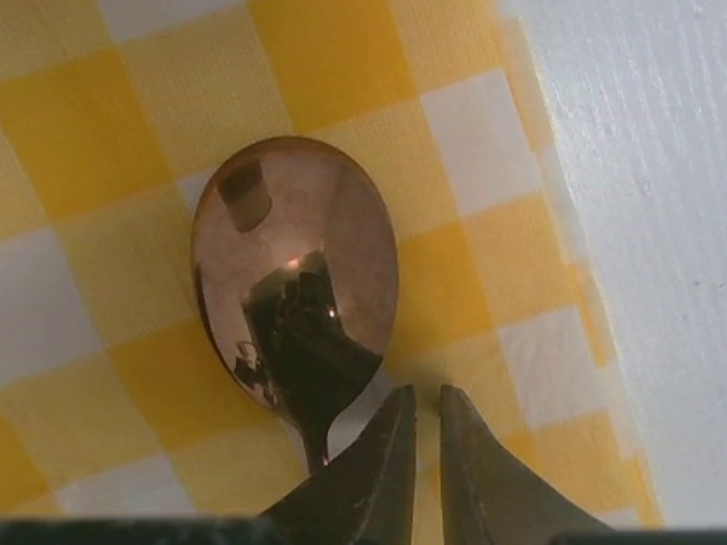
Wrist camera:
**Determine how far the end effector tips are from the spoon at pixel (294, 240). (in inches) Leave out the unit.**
1.8

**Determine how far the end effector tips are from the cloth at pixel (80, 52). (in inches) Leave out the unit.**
3.8

